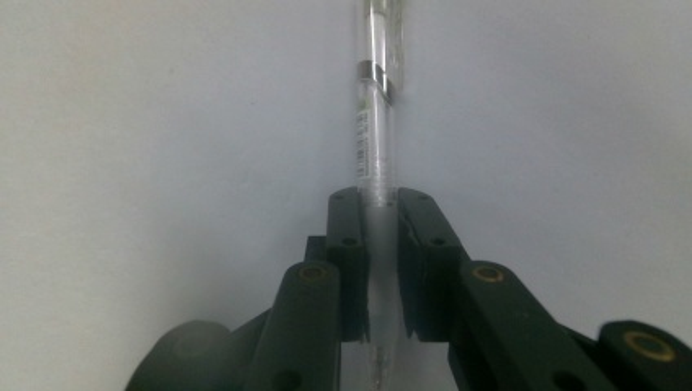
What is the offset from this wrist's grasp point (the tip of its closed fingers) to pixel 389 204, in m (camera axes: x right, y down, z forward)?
(0.002, -0.004, -0.021)

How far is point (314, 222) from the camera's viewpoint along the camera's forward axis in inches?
4.48

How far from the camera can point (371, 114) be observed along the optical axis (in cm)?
10.2

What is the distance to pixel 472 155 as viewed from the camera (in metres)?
0.112

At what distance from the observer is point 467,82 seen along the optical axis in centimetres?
11.3

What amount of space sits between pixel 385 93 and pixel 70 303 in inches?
4.84

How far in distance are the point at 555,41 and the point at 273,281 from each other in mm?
118

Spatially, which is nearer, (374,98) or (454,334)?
(454,334)

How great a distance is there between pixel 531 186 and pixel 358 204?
60mm

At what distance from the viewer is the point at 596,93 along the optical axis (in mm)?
111

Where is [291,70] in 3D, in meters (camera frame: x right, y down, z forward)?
(-0.018, -0.041, 0.116)

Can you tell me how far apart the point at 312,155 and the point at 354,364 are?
0.205 feet

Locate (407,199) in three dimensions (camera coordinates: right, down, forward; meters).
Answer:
(0.015, 0.001, 0.089)

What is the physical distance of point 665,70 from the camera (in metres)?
0.110

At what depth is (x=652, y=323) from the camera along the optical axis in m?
0.108

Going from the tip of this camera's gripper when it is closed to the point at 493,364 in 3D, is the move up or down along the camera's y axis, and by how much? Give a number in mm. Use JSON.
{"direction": "down", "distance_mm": 18}

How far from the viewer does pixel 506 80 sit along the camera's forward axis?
113 mm

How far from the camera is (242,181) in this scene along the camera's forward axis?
115 millimetres

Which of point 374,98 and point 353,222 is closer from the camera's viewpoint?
point 353,222

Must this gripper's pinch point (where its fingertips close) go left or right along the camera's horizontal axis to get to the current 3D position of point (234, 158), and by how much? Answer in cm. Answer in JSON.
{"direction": "left", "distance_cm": 4.5}

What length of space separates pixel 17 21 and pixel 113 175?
0.207 ft

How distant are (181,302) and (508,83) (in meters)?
0.127

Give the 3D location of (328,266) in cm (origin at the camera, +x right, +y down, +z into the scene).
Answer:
(-0.3, 1.4, 7.1)

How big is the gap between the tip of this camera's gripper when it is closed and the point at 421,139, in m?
0.029

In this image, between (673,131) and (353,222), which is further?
(673,131)
